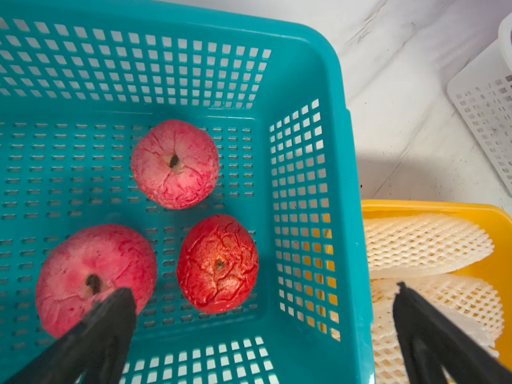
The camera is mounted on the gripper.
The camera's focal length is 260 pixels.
Question: To be placed on the yellow tray at (506, 270), does the teal basket at (45, 73) have to go down or up in the frame?
A: down
B: up
Answer: A

Question: in this photo, which way does the yellow tray at (506, 270) have to slide to end up at the teal basket at (45, 73): right or left?
A: right
B: left
Answer: B

Question: Camera-relative depth: does the yellow tray at (506, 270) move closer or farther to get to the teal basket at (45, 73)?
A: farther
B: closer
Answer: B

